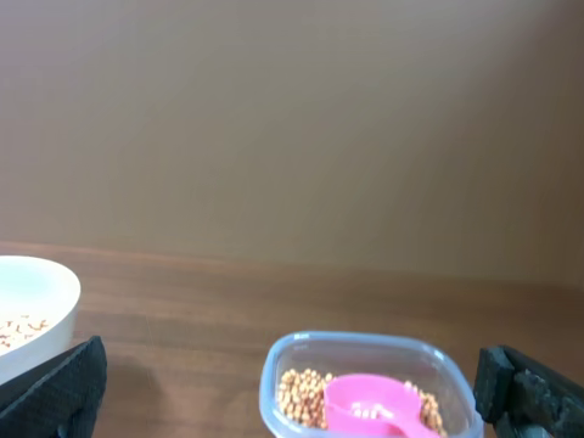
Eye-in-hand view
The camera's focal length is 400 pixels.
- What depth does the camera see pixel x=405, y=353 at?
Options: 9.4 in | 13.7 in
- 13.7 in
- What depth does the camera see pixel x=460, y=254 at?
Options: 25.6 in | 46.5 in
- 25.6 in
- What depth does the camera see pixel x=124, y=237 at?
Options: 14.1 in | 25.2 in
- 25.2 in
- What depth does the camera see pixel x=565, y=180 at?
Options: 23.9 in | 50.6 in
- 23.9 in
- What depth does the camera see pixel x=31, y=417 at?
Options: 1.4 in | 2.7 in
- 2.7 in
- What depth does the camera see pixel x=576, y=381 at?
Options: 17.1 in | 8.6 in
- 17.1 in
